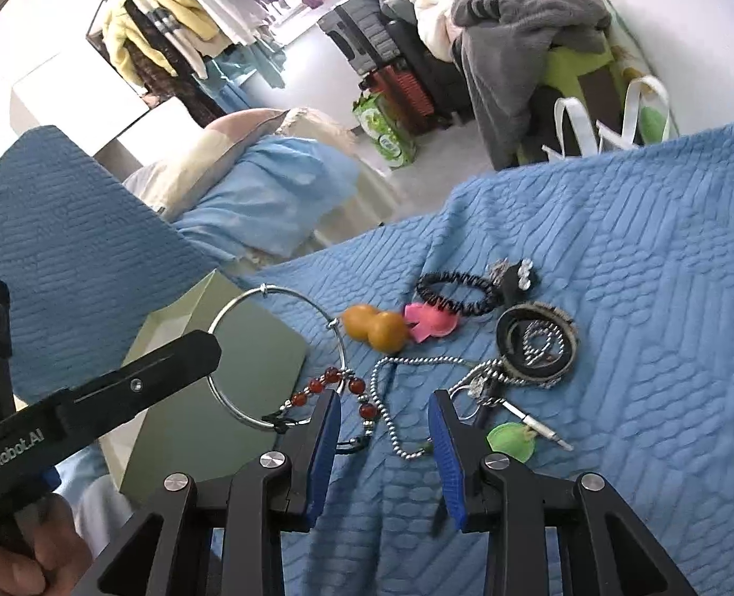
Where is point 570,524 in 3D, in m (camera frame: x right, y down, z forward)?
(0.049, 0.055, 0.053)

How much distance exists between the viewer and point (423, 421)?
0.176 metres

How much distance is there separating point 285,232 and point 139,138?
199.3 centimetres

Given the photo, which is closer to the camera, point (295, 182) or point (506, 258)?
point (506, 258)

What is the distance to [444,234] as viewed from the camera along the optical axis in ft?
0.826

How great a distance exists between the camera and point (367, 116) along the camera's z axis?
1.226 m

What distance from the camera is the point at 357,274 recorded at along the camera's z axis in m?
0.312

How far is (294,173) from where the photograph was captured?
63.6 cm

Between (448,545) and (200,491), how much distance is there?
12.7 cm

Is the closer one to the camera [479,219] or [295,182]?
[479,219]

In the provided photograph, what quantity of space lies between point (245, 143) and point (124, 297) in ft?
1.285

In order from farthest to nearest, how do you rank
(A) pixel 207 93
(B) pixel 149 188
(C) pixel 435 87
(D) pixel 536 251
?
1. (A) pixel 207 93
2. (C) pixel 435 87
3. (B) pixel 149 188
4. (D) pixel 536 251

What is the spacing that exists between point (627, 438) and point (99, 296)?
53.9cm

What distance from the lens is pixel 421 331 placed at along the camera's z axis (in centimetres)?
20.4

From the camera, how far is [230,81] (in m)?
1.813

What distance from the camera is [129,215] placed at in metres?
0.374

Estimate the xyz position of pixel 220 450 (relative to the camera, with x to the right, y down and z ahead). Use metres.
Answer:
(-0.105, 0.105, 0.194)

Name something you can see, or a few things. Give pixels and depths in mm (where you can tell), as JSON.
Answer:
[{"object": "orange gourd charm", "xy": [375, 327], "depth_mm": 204}, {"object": "green round tag", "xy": [510, 441], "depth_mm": 134}, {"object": "coiled black band", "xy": [537, 343]}, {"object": "blue quilted blanket", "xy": [648, 333], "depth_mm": 127}, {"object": "box", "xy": [182, 417], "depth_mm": 178}, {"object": "black scrunchie", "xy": [452, 290]}]
